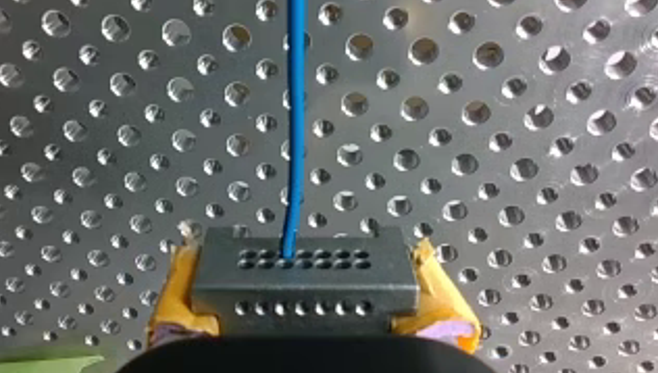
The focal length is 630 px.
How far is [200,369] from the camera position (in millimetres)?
83

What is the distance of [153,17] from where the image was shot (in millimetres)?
200

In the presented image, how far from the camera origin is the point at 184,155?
0.748ft

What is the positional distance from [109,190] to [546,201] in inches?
6.42

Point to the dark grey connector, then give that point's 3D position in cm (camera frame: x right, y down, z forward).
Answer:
(305, 267), at (-0.4, 1.5, 11.3)

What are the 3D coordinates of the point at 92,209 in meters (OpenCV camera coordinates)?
(-0.094, 0.009, 0.244)

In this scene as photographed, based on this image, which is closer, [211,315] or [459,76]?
[211,315]

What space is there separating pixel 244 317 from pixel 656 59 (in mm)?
158

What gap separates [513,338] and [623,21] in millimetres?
136

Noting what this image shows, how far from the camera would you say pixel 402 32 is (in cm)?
19.8

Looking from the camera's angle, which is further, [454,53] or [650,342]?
[650,342]

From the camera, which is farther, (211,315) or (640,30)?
(640,30)

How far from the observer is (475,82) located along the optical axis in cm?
20.6

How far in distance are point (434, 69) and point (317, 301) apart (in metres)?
0.12

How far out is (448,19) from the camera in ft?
0.64

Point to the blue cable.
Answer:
[296, 69]

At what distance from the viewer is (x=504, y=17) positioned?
0.636 feet

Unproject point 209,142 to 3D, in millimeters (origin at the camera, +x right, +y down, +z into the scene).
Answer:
(-43, -16, 224)

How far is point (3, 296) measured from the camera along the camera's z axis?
10.98 inches
